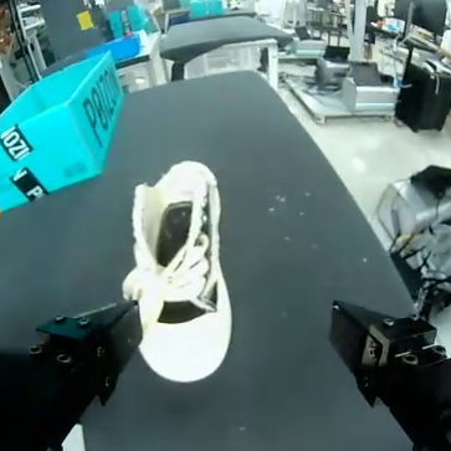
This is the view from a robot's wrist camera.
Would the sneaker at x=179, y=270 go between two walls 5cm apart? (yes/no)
No
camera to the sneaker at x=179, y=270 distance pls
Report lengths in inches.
8.3in
